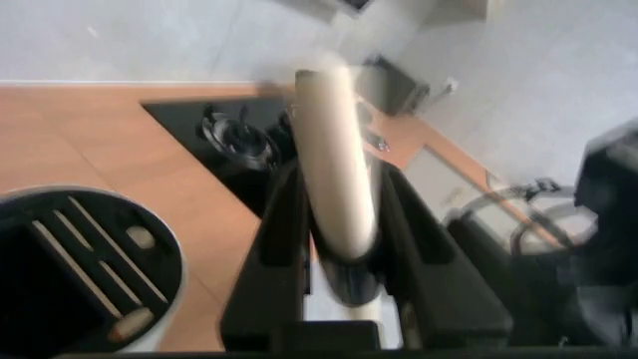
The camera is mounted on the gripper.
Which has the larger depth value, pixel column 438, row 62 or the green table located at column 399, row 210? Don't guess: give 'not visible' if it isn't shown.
not visible
Where in the image do you see a black cooktop, and how far from the camera (in m)? Don't guess: give 'not visible' if it isn't shown.
column 229, row 140, 0.81 meters
